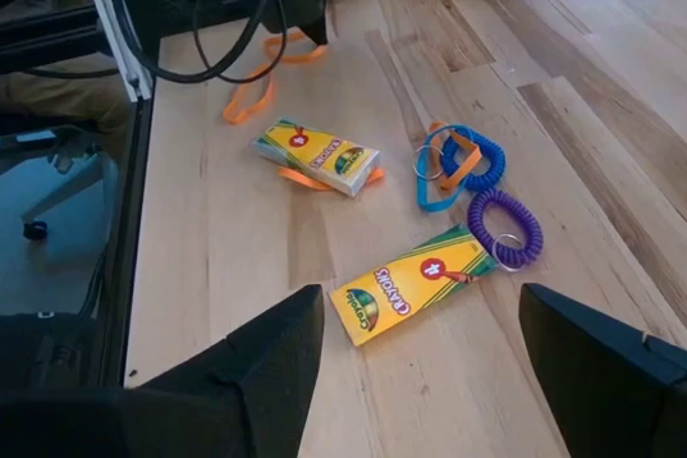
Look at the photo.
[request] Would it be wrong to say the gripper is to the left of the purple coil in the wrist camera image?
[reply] no
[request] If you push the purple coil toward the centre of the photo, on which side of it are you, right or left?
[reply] right
